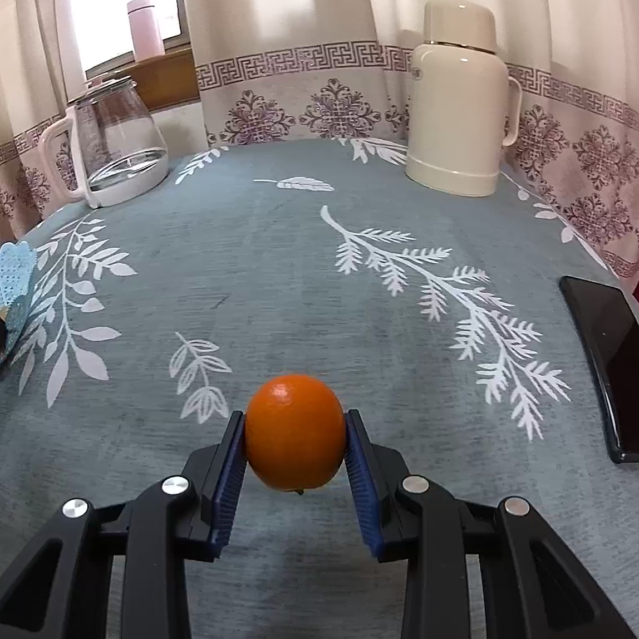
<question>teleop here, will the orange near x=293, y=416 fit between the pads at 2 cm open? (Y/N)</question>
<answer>N</answer>
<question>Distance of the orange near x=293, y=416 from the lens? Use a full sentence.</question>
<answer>From the viewpoint of this photo, the orange near x=293, y=416 is 4.0 in away.</answer>
